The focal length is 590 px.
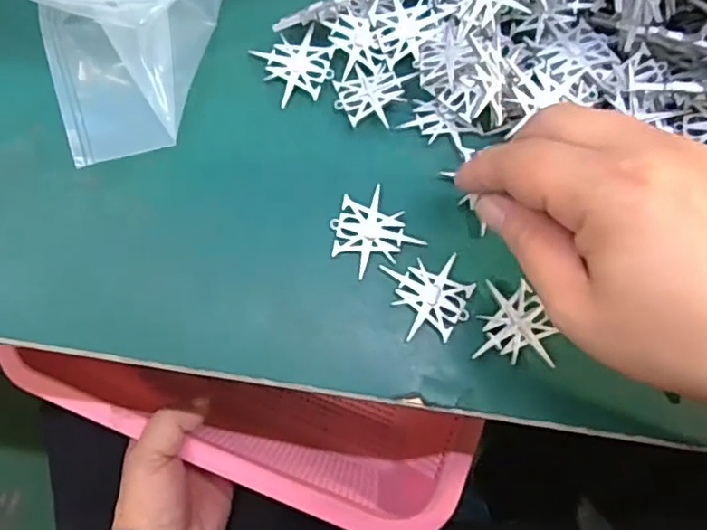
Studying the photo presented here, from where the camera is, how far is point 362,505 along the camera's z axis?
351 mm

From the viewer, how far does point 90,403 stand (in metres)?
0.346

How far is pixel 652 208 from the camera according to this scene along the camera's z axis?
0.172 m

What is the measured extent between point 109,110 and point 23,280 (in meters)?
0.084

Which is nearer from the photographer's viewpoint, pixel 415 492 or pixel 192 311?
pixel 192 311

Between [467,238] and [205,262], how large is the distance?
117 mm

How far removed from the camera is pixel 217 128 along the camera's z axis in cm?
26.5

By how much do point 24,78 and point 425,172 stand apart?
0.192 metres

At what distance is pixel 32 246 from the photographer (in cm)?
24.5

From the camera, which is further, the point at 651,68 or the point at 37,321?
the point at 651,68

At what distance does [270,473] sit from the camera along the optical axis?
1.158ft

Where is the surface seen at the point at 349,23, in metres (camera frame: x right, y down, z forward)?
(-0.002, -0.116, 0.277)

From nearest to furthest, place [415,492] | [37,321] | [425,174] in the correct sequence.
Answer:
[37,321], [425,174], [415,492]

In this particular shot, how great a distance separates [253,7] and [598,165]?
18.7cm

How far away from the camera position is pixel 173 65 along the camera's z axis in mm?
264

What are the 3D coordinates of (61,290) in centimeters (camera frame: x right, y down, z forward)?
(-12.7, 1.1, 24.4)

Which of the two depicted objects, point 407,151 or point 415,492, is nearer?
point 407,151

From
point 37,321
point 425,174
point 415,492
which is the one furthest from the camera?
point 415,492

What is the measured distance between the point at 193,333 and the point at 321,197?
0.082 metres

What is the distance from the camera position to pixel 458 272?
0.264 meters

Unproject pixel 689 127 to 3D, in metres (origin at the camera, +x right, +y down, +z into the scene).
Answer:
(0.148, -0.062, 0.275)

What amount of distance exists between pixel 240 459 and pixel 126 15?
0.253 metres

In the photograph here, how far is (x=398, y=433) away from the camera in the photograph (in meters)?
0.414
